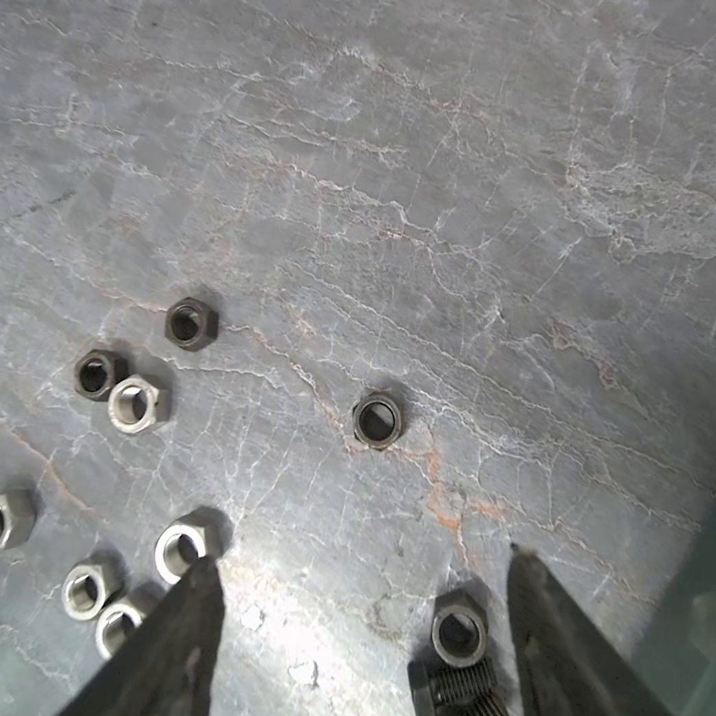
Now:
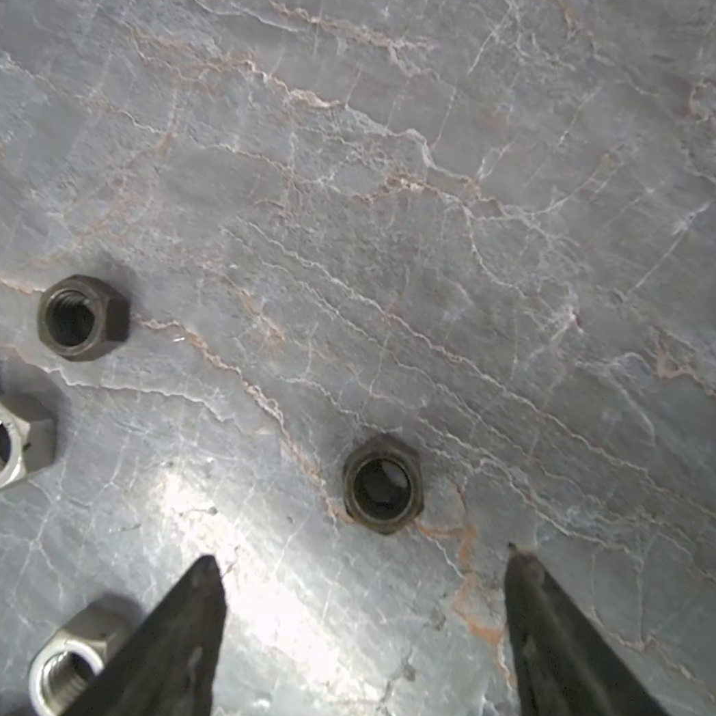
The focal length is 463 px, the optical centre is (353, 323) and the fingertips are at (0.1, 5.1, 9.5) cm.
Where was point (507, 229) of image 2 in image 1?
[455, 259]
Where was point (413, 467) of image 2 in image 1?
[398, 412]
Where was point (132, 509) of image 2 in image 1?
[218, 448]
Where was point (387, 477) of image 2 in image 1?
[378, 415]
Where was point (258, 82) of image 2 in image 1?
[298, 176]
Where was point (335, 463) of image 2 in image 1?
[349, 412]
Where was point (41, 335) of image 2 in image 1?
[166, 334]
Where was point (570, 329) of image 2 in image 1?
[497, 321]
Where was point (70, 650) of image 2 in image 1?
[182, 533]
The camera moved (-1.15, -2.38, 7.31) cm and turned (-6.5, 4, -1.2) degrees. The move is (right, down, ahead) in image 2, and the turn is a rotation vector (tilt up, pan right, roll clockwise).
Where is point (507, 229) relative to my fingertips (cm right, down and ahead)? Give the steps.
Match in image 1: (455, 259)
Lens distortion: small
With the camera's turn undone = (455, 259) rotated by (6.5, -4, 1.2) degrees = (425, 207)
Shift in x = 425 - 507 = -82 px
Pixels from centre = 425 - 353 = 72 px
Depth = (focal length * move right - pixels from centre * move ahead) / shift = (463 * (-1.15) - 72 * 7.31) / (-82) = (-532.45 - 526.32) / (-82) = -1058.77 / (-82) = 12.9 cm
Right of the camera = (x - centre x) * depth / focal length = (507 - 353) * 12.9 / 463 = 4.3 cm
Down from the camera = (y - centre y) * depth / focal length = (229 - 323) * 12.9 / 463 = -2.6 cm
From the fingertips = (right, down, depth) - fingertips = (4.3, -2.6, 12.9) - (0.1, 5.1, 9.5) = (4.2, -7.7, 3.4) cm
Would closing now pinch that exact spot? no
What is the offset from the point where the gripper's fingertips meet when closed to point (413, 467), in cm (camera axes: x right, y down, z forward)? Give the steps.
Match in image 1: (398, 412)
Lens distortion: small
With the camera's turn undone = (398, 412) rotated by (6.5, -4, 1.2) degrees = (364, 359)
Shift in y = 359 - 467 = -108 px
Pixels from centre = 359 - 323 = 36 px
Depth = (focal length * move down - pixels from centre * move ahead) / shift = (463 * (-2.38) - 36 * 7.31) / (-108) = (-1101.94 - 263.16) / (-108) = -1365.1 / (-108) = 12.6 cm
Right of the camera: about 1.6 cm
Down from the camera: about 3.7 cm
From the fingertips = (right, down, depth) - fingertips = (1.6, 3.7, 12.6) - (0.1, 5.1, 9.5) = (1.5, -1.4, 3.1) cm
Would closing now pinch that exact spot? no
